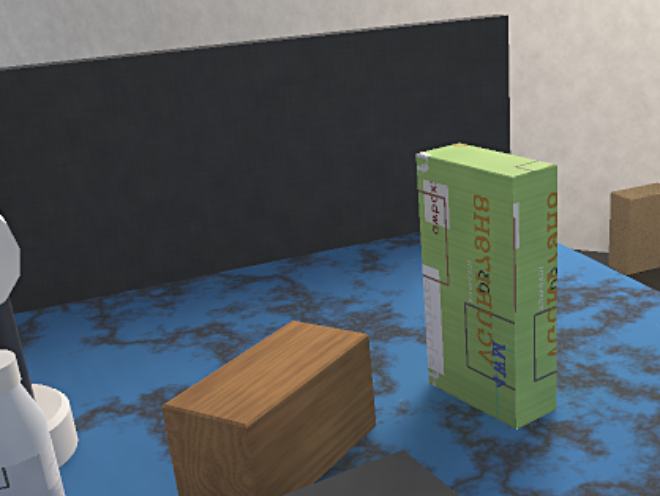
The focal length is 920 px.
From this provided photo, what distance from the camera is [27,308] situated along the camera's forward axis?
881 mm

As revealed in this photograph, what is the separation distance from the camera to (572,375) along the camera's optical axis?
0.659m

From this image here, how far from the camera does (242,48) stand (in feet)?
2.898

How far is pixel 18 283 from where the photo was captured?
34.31 inches

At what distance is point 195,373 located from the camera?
0.723m

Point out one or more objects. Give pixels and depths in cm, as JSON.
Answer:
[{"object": "box", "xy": [490, 278], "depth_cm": 57.9}, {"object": "bottle", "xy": [11, 469], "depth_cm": 47.8}]

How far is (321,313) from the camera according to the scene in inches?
31.99

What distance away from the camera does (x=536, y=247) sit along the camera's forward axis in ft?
1.851

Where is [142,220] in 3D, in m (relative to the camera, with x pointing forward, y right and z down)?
(0.895, -0.174, -0.025)

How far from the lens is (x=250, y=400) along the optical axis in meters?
0.522
